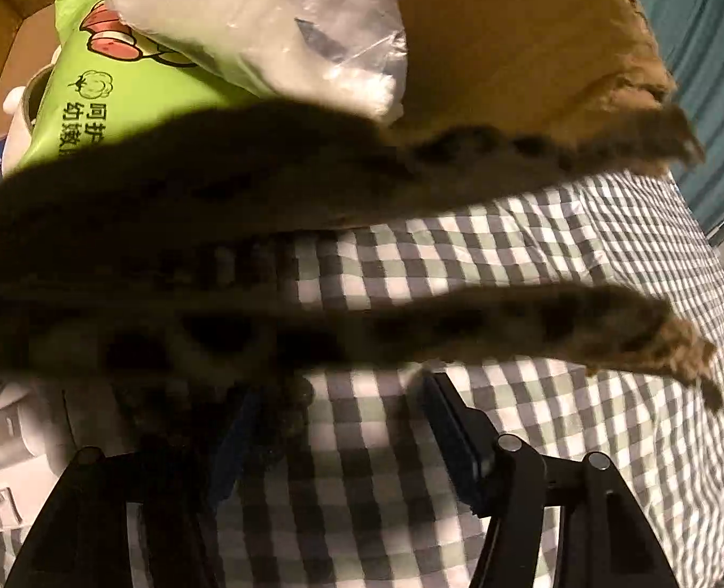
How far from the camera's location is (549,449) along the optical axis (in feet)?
0.351

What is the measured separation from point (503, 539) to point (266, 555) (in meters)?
0.070

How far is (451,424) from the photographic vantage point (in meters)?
0.086

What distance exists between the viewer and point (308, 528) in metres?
0.080

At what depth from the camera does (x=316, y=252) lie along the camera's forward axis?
0.129 m

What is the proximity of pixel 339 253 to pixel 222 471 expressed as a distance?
9.0 cm

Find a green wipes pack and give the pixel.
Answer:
(132, 93)

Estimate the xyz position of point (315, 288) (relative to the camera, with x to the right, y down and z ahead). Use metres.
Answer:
(-0.017, -0.002, 0.120)

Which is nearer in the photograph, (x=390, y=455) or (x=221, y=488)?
(x=221, y=488)

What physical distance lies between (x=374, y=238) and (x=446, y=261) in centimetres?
3.3

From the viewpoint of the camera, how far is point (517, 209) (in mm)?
171

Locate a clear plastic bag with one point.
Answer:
(265, 13)

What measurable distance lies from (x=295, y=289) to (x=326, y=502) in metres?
0.074

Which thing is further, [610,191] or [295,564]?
[610,191]

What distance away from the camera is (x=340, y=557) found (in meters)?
0.077

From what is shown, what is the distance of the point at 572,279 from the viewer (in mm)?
156

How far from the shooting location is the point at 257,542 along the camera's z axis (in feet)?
0.245

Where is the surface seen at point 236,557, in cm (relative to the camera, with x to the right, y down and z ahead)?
(-3.6, 7.9, 7.0)

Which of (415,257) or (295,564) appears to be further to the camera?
(415,257)
